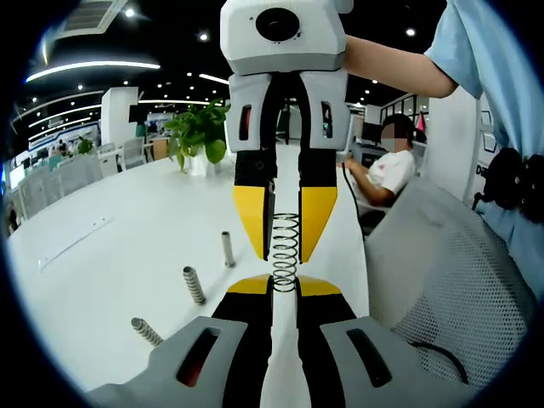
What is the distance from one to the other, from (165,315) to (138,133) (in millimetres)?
3906

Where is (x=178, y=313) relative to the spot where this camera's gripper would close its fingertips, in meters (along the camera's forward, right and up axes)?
(0.041, -0.124, -0.077)

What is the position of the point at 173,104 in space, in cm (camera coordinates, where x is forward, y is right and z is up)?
(482.7, -367.1, 323.9)

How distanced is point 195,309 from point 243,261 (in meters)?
0.11

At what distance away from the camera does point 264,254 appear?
108mm

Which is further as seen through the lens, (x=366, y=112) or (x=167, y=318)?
(x=366, y=112)

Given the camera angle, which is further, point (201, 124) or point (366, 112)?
point (366, 112)

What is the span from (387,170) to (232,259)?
93.2 cm

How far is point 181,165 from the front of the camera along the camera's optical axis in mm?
628

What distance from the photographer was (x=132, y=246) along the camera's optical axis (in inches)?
9.58

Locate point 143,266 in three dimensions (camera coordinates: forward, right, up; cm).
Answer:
(21.0, -21.7, -10.8)

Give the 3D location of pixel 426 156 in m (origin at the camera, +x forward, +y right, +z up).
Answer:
(1.658, 1.826, 0.522)

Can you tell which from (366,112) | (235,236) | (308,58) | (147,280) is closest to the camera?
(308,58)

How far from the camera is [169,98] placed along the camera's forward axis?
4516 mm

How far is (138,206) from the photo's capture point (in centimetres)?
38.6

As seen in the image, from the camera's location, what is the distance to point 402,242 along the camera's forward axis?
8.77 inches

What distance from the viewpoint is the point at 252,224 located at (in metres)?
0.10

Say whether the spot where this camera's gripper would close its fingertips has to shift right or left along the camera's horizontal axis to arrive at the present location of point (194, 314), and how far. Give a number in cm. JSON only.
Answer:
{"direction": "left", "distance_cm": 10.3}

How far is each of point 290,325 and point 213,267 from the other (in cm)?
13.9

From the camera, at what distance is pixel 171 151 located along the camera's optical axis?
64.1 centimetres

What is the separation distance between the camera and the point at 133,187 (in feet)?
1.72

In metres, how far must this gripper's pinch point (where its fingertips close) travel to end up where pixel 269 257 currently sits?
0.16

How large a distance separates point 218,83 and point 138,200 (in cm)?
613.4

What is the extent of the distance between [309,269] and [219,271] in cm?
13.1

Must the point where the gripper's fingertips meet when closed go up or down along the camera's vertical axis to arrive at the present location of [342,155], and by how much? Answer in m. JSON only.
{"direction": "up", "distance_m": 0.084}

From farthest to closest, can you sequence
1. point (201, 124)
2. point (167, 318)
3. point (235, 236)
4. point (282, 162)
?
point (282, 162) → point (201, 124) → point (235, 236) → point (167, 318)

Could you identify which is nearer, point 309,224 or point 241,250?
point 309,224
